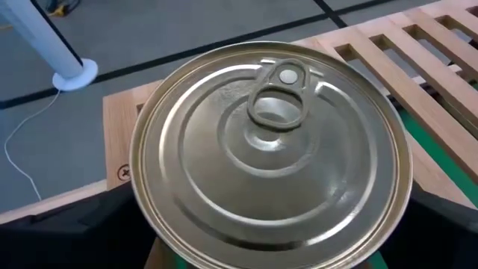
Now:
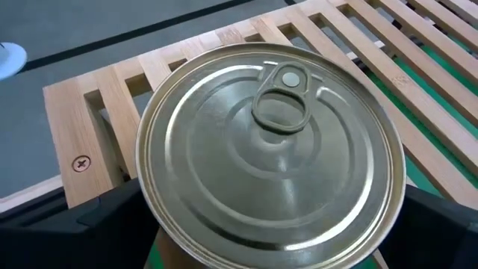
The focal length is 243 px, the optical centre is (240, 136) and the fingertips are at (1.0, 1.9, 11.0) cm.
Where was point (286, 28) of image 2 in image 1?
[344, 49]
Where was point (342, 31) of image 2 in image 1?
[408, 53]
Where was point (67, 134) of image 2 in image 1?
[117, 141]
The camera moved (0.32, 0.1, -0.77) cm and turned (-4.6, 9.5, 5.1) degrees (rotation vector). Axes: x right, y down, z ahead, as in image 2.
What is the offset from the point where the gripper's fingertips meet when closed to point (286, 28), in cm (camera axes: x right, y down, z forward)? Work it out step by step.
Match in image 1: (344, 49)
Lens distortion: small
Corrected for the turn = (344, 49) rotated by (4.6, -9.5, -5.1) degrees = (293, 24)
Disparity in x = 293 − 286 = 7 px, too small to triangulate
Depth by eye ≈ 18.2 cm
Right of the camera = (x − centre x) × depth / focal length = (286 − 240) × 18.2 / 243 = 3.4 cm
Down from the camera = (y − centre y) × depth / focal length = (28 − 136) × 18.2 / 243 = -8.1 cm
From the fingertips = (right, down, depth) − fingertips = (3.4, -8.1, 18.2) − (1.0, 1.9, 11.0) = (2.4, -10.0, 7.2) cm
Is that point where the fingertips would close? no
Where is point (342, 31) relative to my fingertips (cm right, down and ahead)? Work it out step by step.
Match in image 1: (408, 53)
Lens distortion: small
Corrected for the turn = (408, 53) rotated by (4.6, -9.5, -5.1) degrees = (350, 27)
Disparity in x = 350 − 342 = 8 px, too small to triangulate
Depth by eye ≈ 17.6 cm
Right of the camera = (x − centre x) × depth / focal length = (342 − 240) × 17.6 / 243 = 7.4 cm
Down from the camera = (y − centre y) × depth / focal length = (31 − 136) × 17.6 / 243 = -7.6 cm
From the fingertips = (right, down, depth) − fingertips = (7.4, -7.6, 17.6) − (1.0, 1.9, 11.0) = (6.4, -9.5, 6.6) cm
Is that point where the fingertips would close? no
